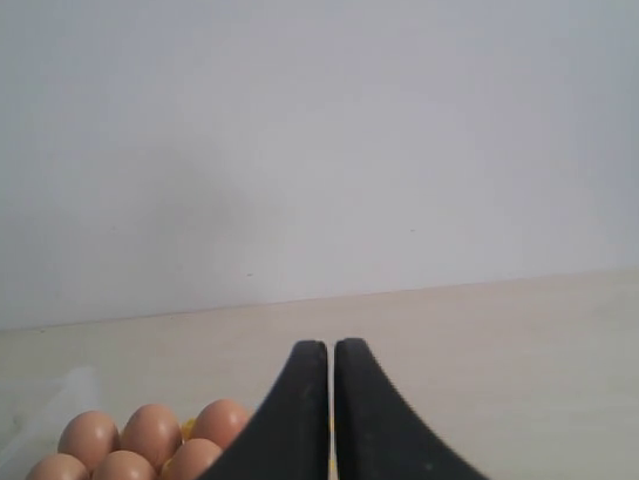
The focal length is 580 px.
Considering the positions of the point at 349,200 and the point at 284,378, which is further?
the point at 349,200

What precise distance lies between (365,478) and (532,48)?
2.064ft

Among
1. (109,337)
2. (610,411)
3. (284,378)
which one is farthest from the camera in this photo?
(109,337)

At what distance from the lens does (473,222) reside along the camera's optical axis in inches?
27.09

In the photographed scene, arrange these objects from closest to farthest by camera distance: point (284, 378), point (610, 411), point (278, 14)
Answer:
1. point (284, 378)
2. point (610, 411)
3. point (278, 14)

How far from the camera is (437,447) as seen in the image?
0.256ft

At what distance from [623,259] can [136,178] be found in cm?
58.8

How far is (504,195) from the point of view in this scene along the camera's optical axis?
0.675 m

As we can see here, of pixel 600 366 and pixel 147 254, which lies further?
pixel 147 254

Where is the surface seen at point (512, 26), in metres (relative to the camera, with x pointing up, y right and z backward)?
(0.225, 0.203, -0.605)

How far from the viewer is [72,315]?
74.9 cm

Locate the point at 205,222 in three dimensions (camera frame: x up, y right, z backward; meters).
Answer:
(0.021, -0.137, -0.696)

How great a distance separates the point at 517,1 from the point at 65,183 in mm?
542

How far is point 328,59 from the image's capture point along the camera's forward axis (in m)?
0.621

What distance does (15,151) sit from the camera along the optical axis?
2.197 feet

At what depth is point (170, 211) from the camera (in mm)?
693

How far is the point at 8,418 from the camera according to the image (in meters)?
0.517

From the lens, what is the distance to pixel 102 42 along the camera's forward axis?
0.621m

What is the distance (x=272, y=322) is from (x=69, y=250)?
0.266 meters

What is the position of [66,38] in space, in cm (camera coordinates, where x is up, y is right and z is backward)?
(21.6, -27.1, -62.0)

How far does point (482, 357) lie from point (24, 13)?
0.589m

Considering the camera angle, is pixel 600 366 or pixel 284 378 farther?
pixel 600 366

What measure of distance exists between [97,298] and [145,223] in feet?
0.407
